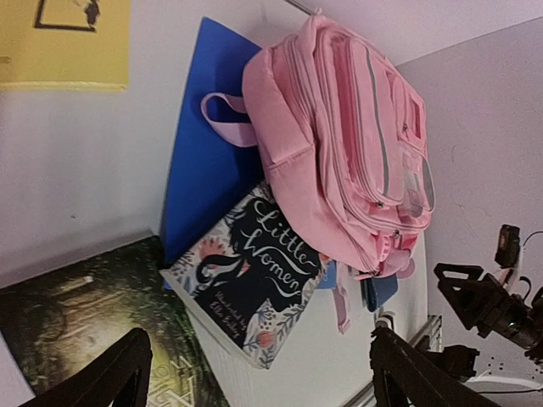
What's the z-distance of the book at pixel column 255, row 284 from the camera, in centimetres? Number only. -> 25
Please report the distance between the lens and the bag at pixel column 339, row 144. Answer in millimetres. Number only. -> 285
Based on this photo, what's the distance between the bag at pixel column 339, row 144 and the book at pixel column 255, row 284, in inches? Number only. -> 6
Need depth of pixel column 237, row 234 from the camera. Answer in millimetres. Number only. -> 256
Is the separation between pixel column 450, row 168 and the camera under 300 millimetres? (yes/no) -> no
